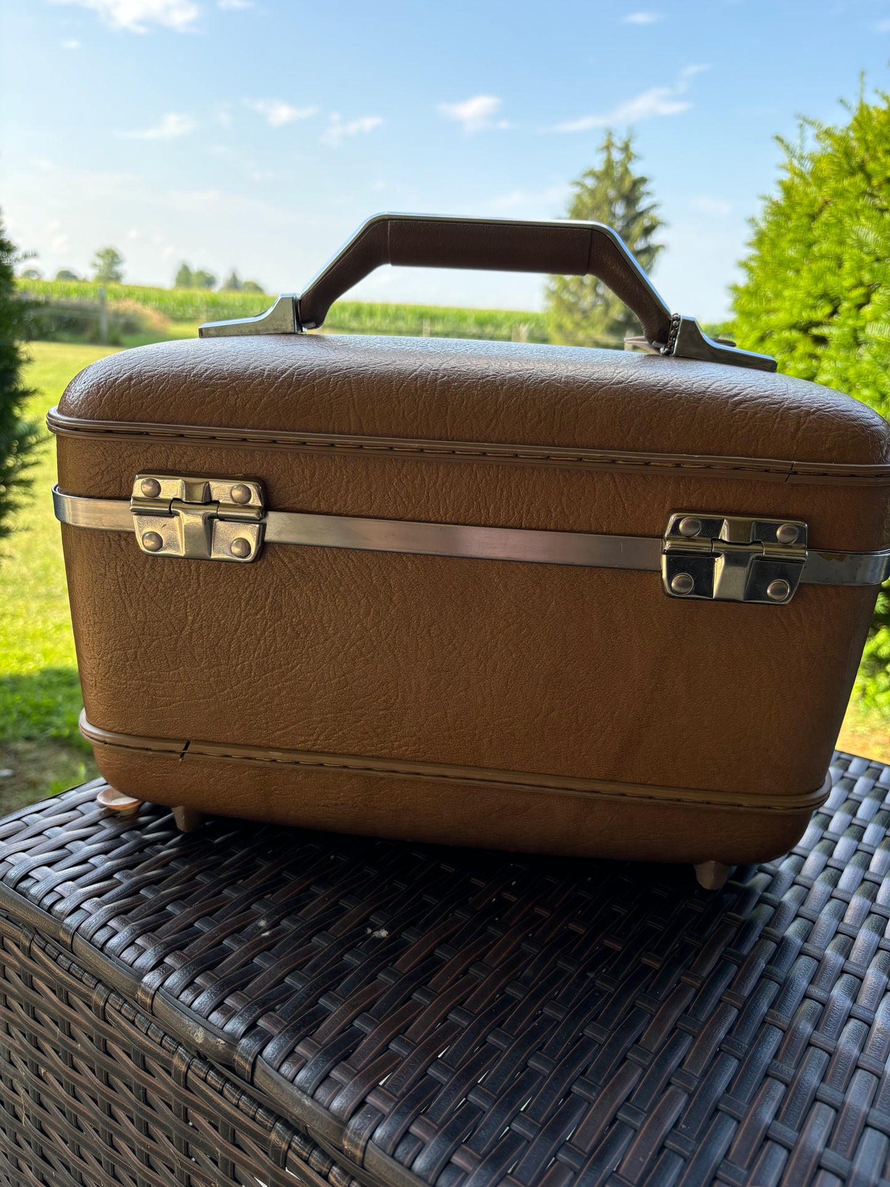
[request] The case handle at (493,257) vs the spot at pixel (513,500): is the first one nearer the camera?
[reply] Nope
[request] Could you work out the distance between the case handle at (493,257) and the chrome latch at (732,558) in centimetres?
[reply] 18.6 centimeters
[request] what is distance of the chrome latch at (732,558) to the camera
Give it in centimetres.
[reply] 32.2 centimeters
